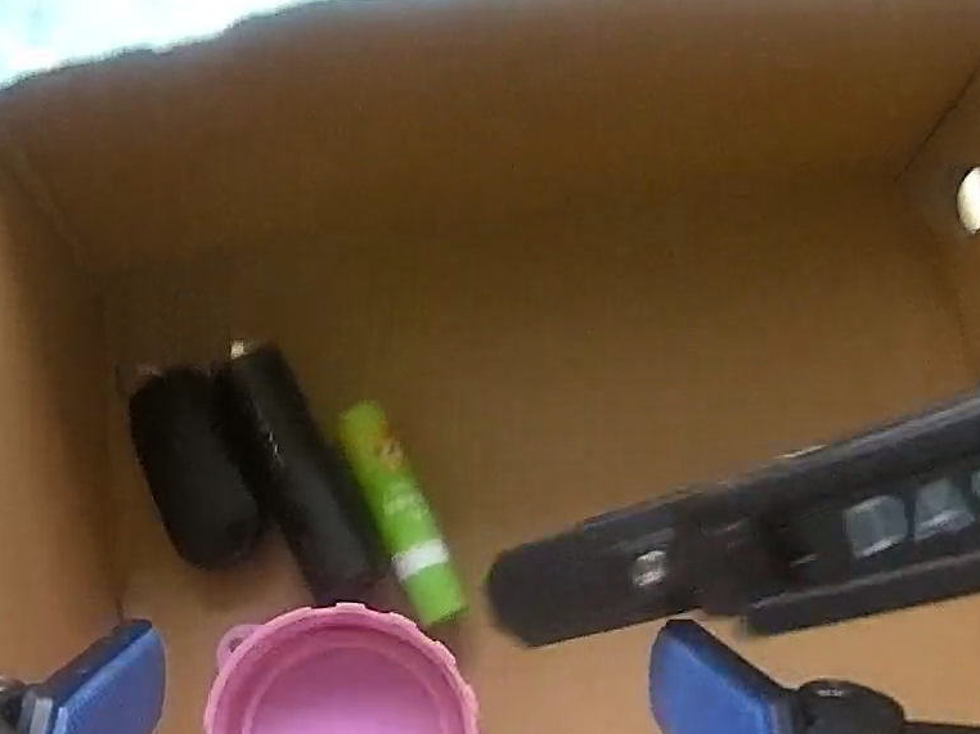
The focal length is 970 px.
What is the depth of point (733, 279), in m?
0.315
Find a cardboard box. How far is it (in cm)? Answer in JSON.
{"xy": [602, 193], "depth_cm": 31.9}
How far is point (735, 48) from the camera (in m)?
0.262
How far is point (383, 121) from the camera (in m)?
0.269
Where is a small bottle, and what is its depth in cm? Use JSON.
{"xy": [401, 518], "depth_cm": 27.4}
